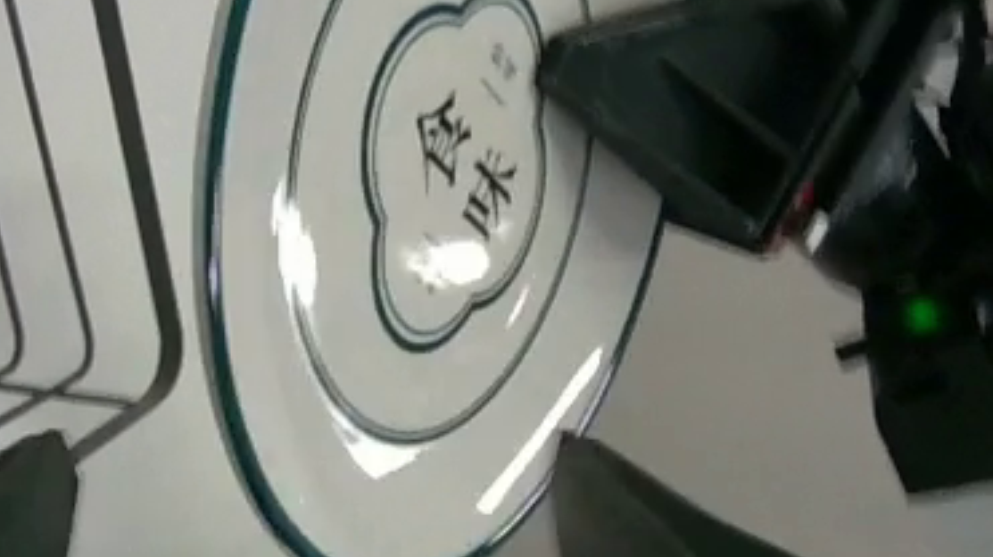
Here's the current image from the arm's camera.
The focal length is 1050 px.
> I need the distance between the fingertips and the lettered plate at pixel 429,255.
2.4 in
